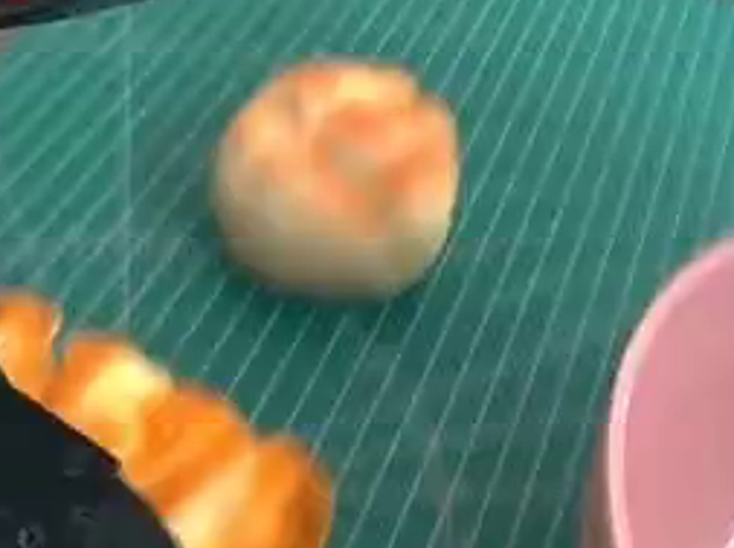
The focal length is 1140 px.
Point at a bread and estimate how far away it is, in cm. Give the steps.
Pixel: (337, 160)
Edge pixels: (213, 179), (456, 179)
Span in pixels = 456 − 213 = 243 px
Real span ≈ 7.3 cm
Distance from the camera = focal length × real span / span in pixels = 1140 × 7.3 / 243 = 34.2 cm
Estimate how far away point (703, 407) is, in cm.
28.2
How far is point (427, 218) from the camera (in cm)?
33.7
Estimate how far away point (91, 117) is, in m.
0.385
